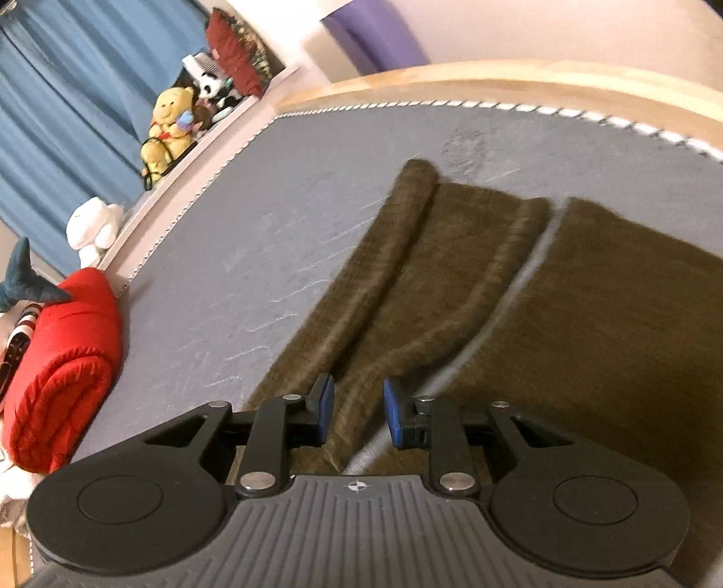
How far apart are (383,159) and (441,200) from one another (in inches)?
7.24

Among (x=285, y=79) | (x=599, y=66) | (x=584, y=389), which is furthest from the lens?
(x=285, y=79)

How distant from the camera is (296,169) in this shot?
26.17 inches

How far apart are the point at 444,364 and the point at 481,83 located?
1.378 ft

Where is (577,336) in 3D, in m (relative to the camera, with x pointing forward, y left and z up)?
(0.196, -0.150, -0.022)

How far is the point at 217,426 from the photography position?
7.6 centimetres

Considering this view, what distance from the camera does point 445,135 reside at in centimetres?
42.9

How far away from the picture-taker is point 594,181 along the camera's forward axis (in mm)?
251

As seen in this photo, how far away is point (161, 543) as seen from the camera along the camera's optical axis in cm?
3.6

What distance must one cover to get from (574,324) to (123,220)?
162.6cm

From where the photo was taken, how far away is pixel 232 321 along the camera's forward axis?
0.479m

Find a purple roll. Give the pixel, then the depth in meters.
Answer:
(374, 35), 0.764 meters

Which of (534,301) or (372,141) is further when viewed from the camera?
(372,141)

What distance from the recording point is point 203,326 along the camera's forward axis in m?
0.528

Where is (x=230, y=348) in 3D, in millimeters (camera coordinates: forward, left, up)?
(441, 178, -61)

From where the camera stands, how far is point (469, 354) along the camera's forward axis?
23.8cm

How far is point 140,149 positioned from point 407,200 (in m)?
1.758

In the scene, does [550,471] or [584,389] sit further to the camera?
[584,389]
